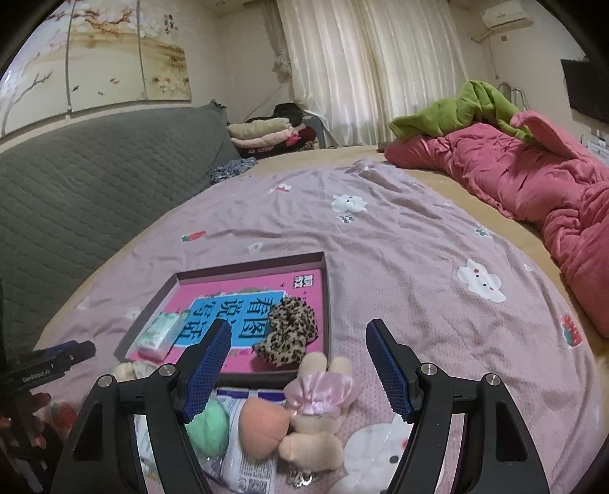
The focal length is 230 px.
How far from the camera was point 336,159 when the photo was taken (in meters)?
1.152

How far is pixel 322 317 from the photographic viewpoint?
0.293 metres

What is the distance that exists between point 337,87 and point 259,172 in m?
1.817

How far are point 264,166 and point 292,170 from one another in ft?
1.355

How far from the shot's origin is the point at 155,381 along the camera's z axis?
0.062m

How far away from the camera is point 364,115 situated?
2.245m

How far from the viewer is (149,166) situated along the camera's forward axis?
2.819ft

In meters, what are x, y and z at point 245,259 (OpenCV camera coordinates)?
(-0.110, -0.002, 0.462)

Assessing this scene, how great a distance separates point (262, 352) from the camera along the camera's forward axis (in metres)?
0.214

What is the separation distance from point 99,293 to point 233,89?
2803 mm

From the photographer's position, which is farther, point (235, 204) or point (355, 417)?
point (235, 204)

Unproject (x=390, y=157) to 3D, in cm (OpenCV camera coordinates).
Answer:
(40.7, -46.6, 93.8)

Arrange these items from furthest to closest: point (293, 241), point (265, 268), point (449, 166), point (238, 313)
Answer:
point (449, 166) > point (293, 241) > point (265, 268) > point (238, 313)

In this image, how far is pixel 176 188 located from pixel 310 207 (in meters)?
0.807

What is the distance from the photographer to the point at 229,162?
1.530m

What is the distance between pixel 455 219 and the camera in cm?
43.8

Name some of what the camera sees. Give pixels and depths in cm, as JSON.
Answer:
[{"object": "peach ball", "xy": [261, 427], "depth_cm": 13.8}, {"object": "green ball", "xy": [211, 427], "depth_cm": 15.6}, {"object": "pink-bowed plush bunny", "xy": [318, 402], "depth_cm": 15.9}]

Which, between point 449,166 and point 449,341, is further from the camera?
point 449,166
